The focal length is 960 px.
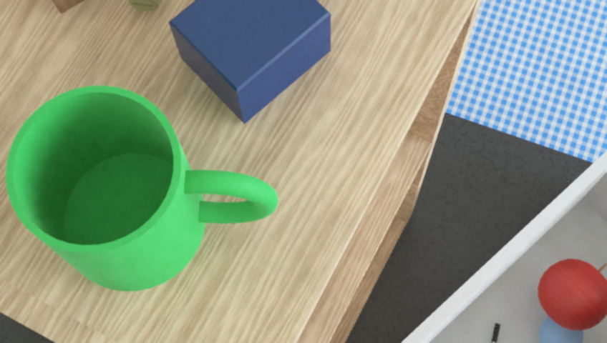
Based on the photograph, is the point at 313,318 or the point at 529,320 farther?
the point at 529,320

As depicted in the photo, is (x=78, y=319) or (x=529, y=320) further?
(x=529, y=320)

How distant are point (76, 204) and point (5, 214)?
0.04m

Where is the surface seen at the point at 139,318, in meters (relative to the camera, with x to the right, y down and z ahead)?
(-0.075, 0.068, 0.442)

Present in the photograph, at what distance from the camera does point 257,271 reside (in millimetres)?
447

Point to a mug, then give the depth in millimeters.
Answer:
[115,186], 457 millimeters

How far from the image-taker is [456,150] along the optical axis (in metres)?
0.97

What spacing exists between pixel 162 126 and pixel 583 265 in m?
0.56

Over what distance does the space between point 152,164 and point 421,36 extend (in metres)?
0.15

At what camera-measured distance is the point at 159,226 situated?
0.38m

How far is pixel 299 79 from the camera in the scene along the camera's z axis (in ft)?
1.56

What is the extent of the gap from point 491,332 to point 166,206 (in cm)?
60.1

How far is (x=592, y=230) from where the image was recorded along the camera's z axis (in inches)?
36.94

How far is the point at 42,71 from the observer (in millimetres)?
480

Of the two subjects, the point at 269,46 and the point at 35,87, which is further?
the point at 35,87

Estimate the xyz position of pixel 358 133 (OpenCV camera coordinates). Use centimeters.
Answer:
(2.7, -1.8, 46.7)

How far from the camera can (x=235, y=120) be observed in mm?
470

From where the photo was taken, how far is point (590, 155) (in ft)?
5.54
